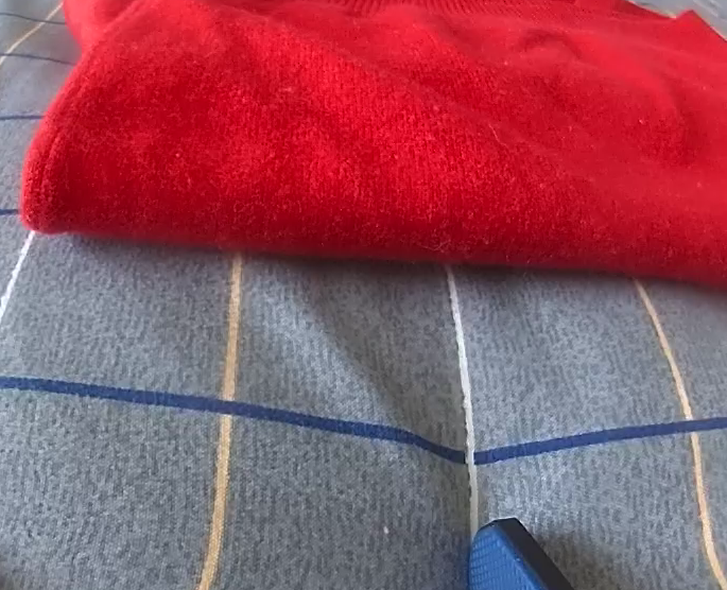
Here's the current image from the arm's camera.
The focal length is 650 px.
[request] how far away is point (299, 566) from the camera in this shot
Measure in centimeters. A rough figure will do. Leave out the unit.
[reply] 9
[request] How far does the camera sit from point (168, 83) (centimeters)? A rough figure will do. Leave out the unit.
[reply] 14
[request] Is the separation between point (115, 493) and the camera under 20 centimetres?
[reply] Yes
